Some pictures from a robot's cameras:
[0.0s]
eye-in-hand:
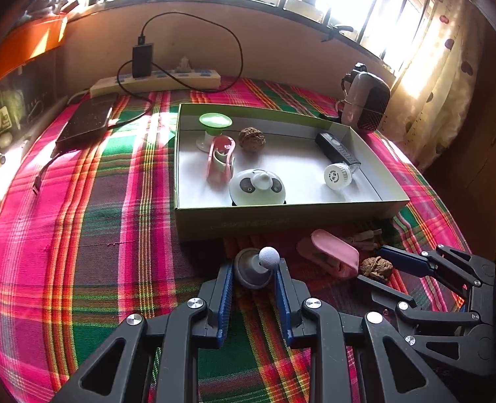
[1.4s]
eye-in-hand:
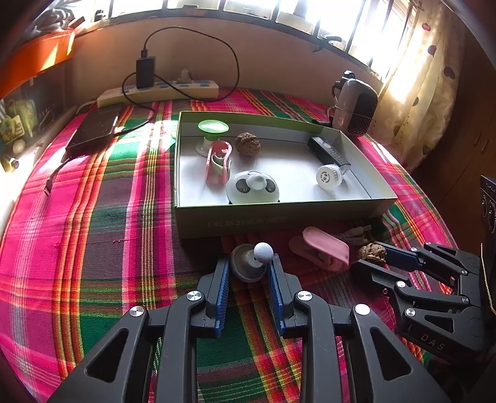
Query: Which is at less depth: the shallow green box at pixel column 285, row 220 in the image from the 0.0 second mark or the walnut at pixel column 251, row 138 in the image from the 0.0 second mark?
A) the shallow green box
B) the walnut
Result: A
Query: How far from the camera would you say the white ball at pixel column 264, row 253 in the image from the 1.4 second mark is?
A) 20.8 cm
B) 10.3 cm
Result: B
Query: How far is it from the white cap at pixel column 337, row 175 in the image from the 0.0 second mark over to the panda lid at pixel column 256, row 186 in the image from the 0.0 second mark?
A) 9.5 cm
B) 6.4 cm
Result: A
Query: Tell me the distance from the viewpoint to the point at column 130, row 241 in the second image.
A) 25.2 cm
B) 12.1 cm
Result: B
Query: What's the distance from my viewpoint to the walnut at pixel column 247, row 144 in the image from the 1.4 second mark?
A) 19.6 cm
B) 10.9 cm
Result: A
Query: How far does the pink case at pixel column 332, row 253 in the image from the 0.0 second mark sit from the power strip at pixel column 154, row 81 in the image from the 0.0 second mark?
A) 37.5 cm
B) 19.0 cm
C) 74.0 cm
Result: A
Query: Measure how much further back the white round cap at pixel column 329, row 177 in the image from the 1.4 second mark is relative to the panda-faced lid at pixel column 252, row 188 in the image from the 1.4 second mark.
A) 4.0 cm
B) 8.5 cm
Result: A
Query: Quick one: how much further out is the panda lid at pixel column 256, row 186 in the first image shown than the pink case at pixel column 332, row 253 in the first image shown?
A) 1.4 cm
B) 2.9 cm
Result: B
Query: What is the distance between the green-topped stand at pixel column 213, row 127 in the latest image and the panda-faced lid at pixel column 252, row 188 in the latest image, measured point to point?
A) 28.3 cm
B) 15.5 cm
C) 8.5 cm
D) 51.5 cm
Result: C
